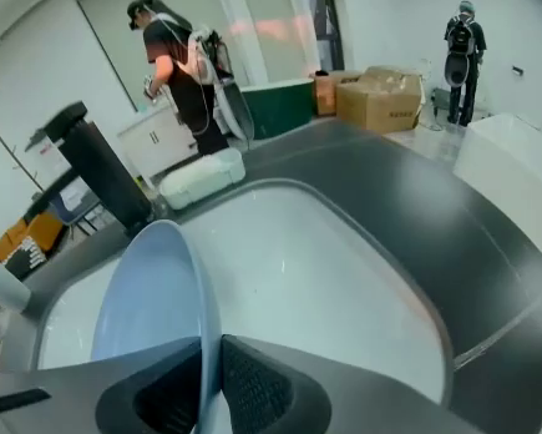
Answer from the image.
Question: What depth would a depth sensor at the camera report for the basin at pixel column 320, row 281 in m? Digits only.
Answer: 0.168

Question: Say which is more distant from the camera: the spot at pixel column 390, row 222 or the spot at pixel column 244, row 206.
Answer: spot at pixel column 244, row 206

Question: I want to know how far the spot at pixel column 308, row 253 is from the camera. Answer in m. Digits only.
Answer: 0.190

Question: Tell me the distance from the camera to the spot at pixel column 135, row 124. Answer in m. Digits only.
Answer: 1.543

